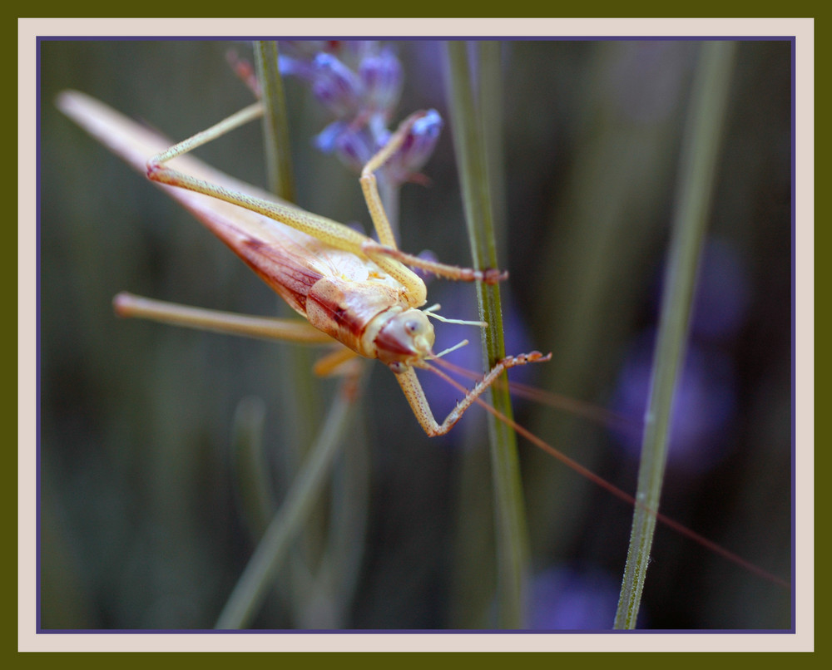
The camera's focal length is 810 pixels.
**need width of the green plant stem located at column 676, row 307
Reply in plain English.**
Something like 0.002 m.

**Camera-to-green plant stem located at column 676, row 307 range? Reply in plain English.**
Depth: 0.062 m.

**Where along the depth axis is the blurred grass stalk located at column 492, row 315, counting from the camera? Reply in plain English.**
It's about 0.059 m away.

